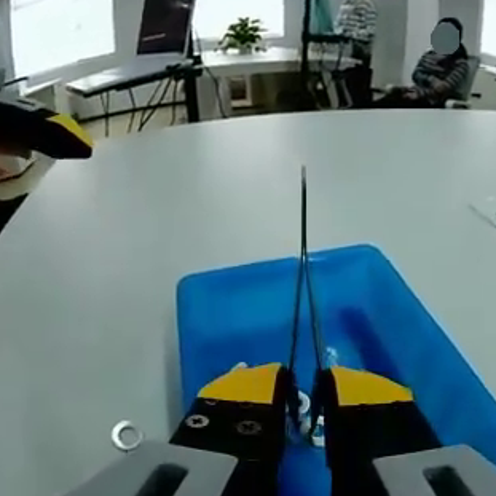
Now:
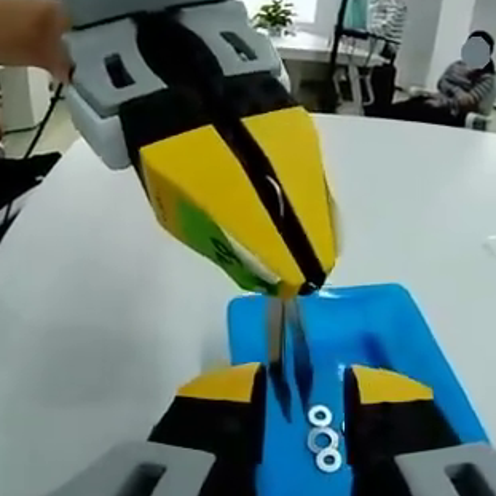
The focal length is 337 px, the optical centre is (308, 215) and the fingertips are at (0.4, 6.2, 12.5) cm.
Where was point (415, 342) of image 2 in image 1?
[395, 302]
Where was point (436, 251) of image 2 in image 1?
[417, 218]
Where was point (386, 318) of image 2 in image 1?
[361, 281]
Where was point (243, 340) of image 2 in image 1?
[194, 314]
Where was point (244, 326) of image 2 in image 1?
[196, 300]
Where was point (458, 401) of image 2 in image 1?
[451, 358]
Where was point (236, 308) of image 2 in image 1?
[188, 284]
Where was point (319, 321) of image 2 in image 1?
[285, 288]
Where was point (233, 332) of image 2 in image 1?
[183, 308]
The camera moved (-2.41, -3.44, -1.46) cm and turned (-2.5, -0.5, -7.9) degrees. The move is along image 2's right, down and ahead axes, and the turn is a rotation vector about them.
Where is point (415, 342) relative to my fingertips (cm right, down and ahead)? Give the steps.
Match in image 1: (395, 302)
Lens distortion: too large to triangulate
Depth by eye ≈ 20.1 cm
Right of the camera ≈ 7.0 cm
Down from the camera ≈ 8.3 cm
Offset = (right, down, depth) - fingertips = (7.0, 8.3, 20.1) - (0.4, 6.2, 12.5) = (6.6, 2.1, 7.6) cm
Between the fingers? no
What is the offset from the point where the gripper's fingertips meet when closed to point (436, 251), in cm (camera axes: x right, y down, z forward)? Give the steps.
Match in image 1: (417, 218)
Lens distortion: small
With the camera's turn undone = (417, 218) rotated by (2.5, 0.5, 7.9) degrees = (420, 219)
Parallax in y = 219 - 251 = -32 px
Pixels from centre = 219 - 215 = 4 px
Depth = (focal length × move down - pixels from centre × move ahead) / parallax = (337 × (-3.44) - 4 × (-1.46)) / (-32) = (-1159.28 - (-5.84)) / (-32) = -1153.44 / (-32) = 36.0 cm
Right of the camera ≈ 14.4 cm
Down from the camera ≈ 4.0 cm
Offset = (right, down, depth) - fingertips = (14.4, 4.0, 36.0) - (0.4, 6.2, 12.5) = (14.0, -2.2, 23.5) cm
Between the fingers? no
